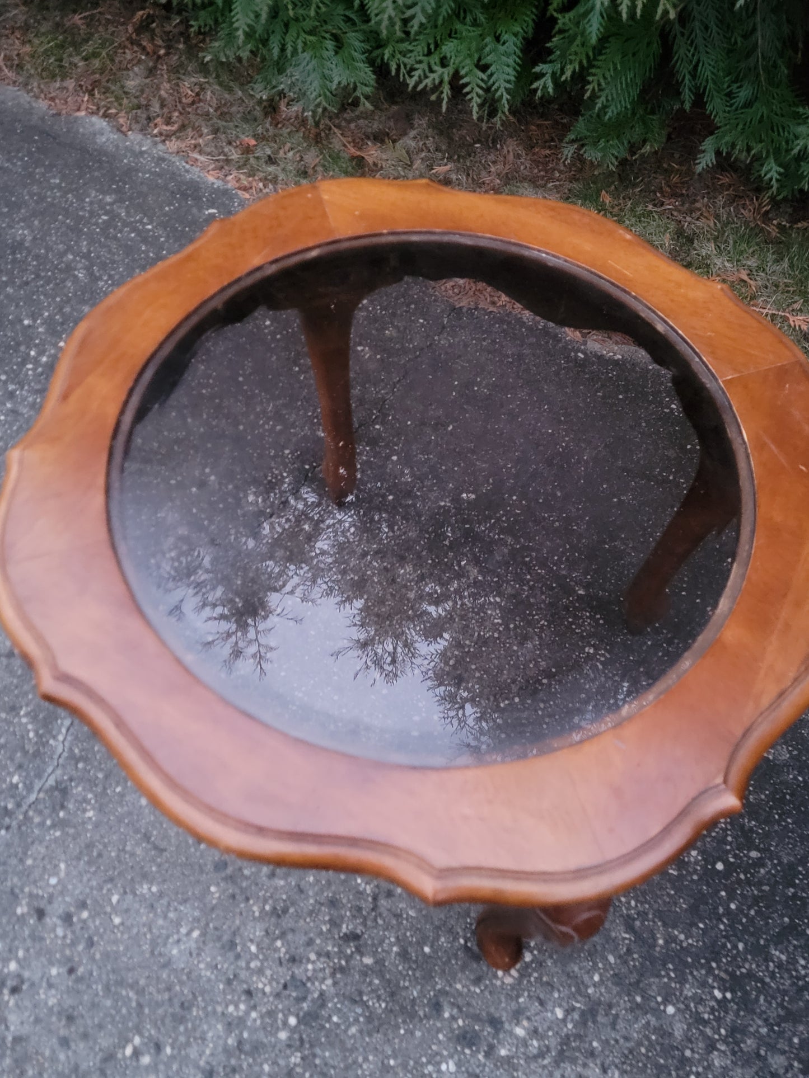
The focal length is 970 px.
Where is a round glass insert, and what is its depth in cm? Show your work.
Pixel: (429, 507)
Endpoints: (110, 481), (735, 528)
Size in pixels = √((735 - 110)² + (528 - 481)²) = 627 px
Real size ≈ 48.0 cm
Depth = focal length × real size / size in pixels = 970 × 48.0 / 627 = 74.3 cm
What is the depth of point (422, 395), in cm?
87.1
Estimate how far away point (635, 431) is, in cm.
79.7
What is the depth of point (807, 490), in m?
0.67
